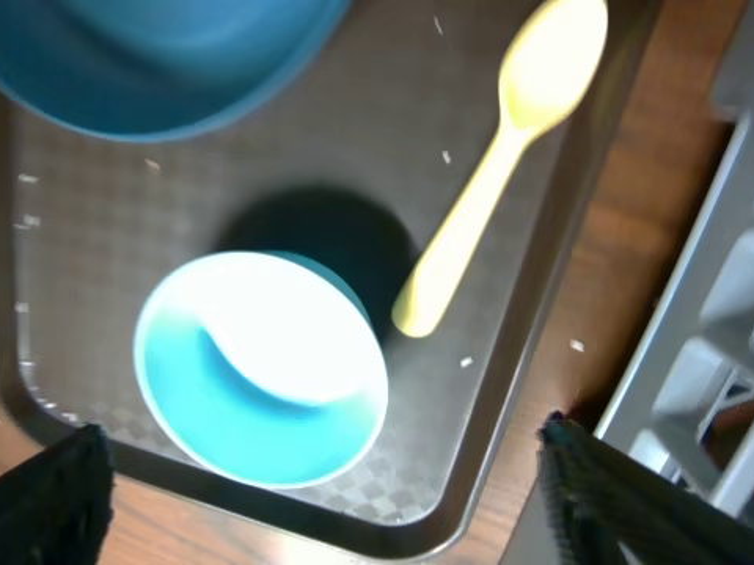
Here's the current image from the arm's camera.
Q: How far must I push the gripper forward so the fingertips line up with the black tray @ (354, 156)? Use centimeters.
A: about 16.9 cm
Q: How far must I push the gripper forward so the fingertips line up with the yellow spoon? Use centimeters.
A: about 14.8 cm
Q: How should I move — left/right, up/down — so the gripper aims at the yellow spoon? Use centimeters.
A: 9.3 cm to the right; 6.9 cm up
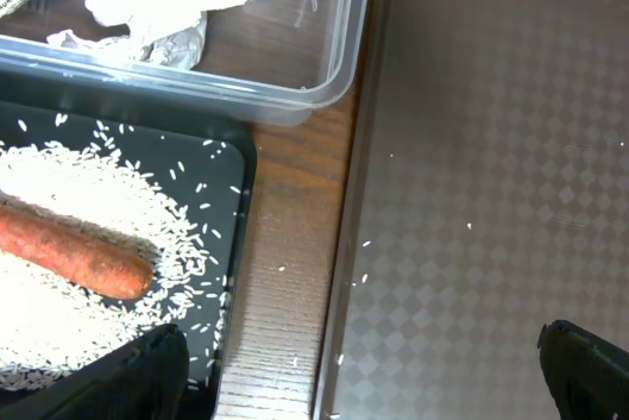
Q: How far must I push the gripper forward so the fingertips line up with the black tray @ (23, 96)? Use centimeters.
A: about 15.7 cm
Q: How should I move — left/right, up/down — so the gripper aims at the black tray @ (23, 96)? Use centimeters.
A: 19.6 cm to the left; 3.2 cm up
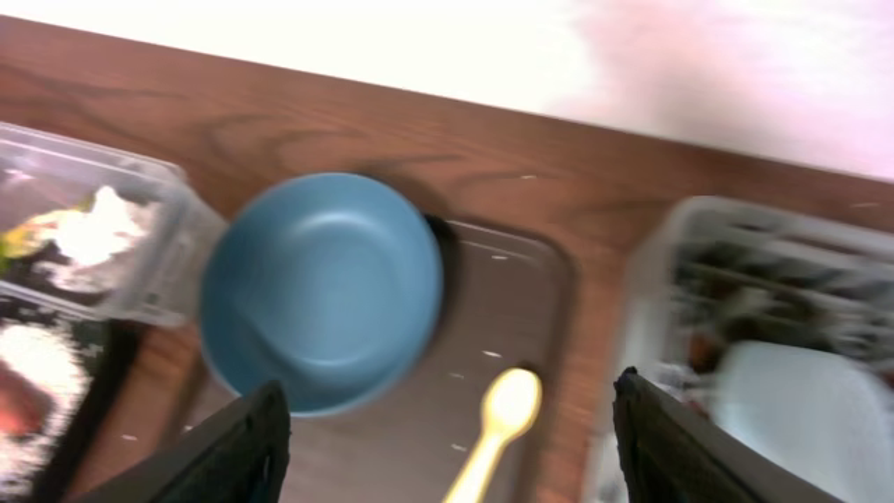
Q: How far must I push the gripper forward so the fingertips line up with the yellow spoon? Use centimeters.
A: about 19.9 cm
